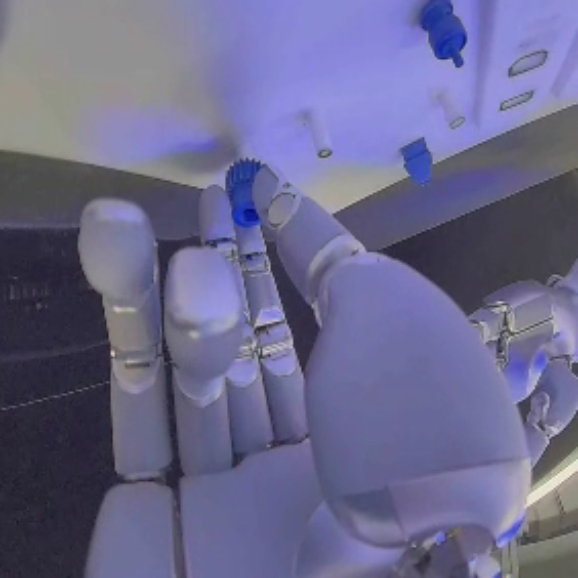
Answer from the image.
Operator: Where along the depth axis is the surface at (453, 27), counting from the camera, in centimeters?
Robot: The camera sees the surface at (453, 27) at a depth of 7.0 centimeters.
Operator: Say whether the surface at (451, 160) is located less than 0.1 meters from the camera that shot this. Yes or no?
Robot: No.
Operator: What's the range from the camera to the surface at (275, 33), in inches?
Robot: Looking through the camera, the surface at (275, 33) is about 3.1 inches away.
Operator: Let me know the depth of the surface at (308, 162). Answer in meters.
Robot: From where the picture was taken, the surface at (308, 162) is about 0.175 meters away.
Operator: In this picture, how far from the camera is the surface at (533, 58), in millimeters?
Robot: The distance between the lens and the surface at (533, 58) is 85 millimeters.
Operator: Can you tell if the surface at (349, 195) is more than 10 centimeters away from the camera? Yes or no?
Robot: Yes.
